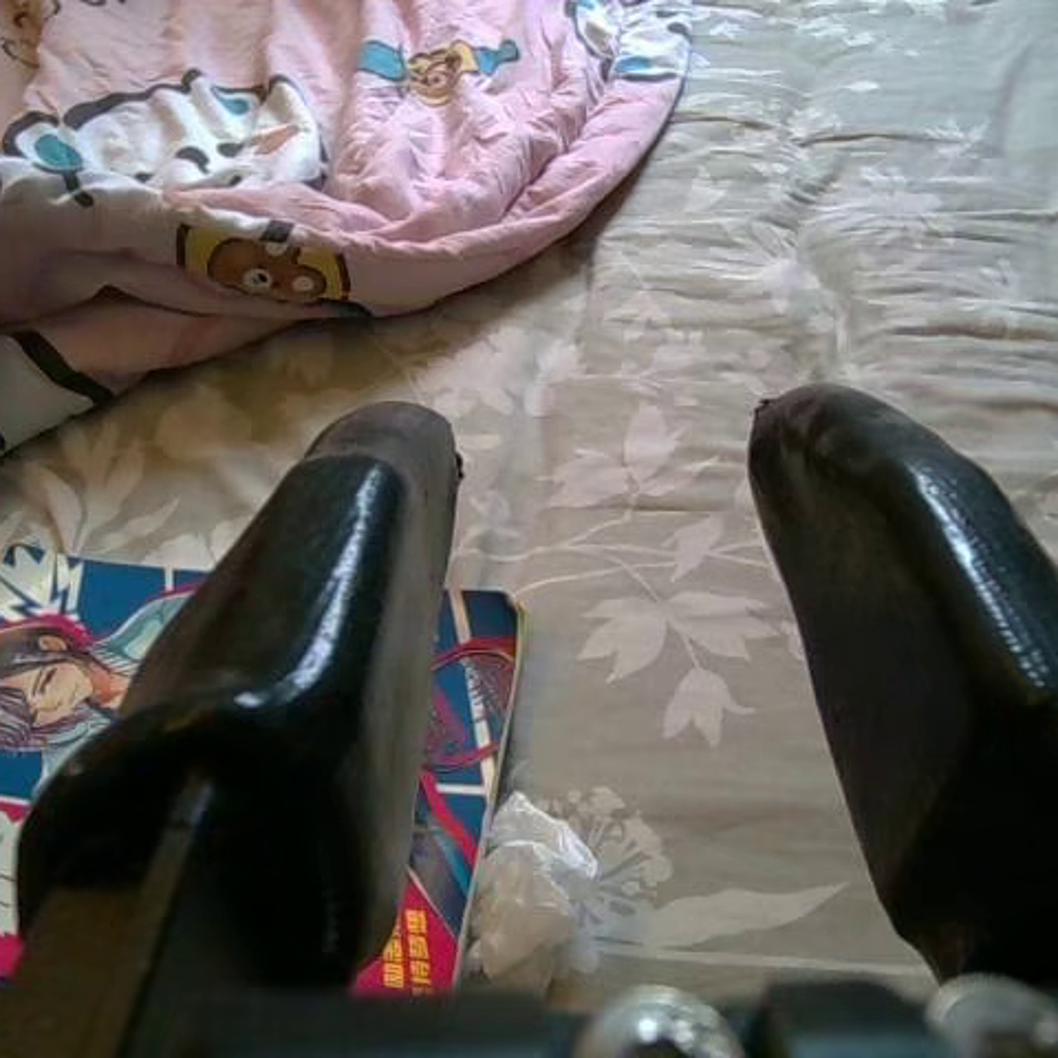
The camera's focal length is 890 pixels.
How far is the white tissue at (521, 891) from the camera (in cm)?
27.2
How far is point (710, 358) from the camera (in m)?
0.446
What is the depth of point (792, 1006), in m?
0.051
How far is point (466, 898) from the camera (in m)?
0.270
